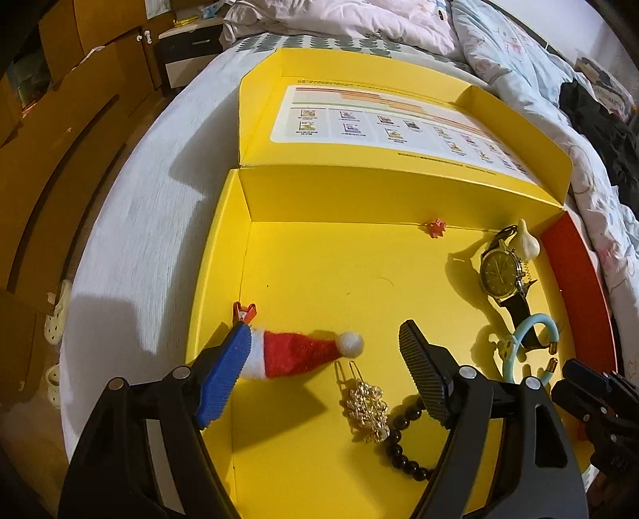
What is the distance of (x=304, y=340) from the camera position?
0.13m

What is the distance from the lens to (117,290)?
143mm

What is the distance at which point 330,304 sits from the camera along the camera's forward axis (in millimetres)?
157

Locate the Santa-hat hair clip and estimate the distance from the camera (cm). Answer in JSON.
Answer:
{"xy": [296, 353], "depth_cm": 12.2}

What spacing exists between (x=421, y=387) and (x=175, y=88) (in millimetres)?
1592

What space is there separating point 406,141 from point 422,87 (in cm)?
22.9

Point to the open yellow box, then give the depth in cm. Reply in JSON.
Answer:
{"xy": [224, 256], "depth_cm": 12.9}

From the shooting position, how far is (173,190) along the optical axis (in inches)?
7.20

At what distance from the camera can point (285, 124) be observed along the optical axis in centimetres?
17.8

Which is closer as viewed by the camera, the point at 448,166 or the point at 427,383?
the point at 427,383

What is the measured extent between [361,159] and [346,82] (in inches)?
9.14

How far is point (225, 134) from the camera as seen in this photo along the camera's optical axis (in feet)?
0.70

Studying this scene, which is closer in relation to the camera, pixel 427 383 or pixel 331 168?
pixel 427 383

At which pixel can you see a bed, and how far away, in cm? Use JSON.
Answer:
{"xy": [132, 224], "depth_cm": 17.2}

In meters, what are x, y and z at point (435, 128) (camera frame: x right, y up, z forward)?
(0.118, 0.135, 0.207)

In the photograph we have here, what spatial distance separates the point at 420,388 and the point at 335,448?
72mm

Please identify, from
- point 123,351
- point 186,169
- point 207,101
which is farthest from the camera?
point 207,101

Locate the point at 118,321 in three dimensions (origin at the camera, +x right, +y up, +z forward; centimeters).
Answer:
(-14.8, -4.5, 13.1)

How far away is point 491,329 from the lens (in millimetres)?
149

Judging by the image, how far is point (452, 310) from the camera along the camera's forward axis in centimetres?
15.7
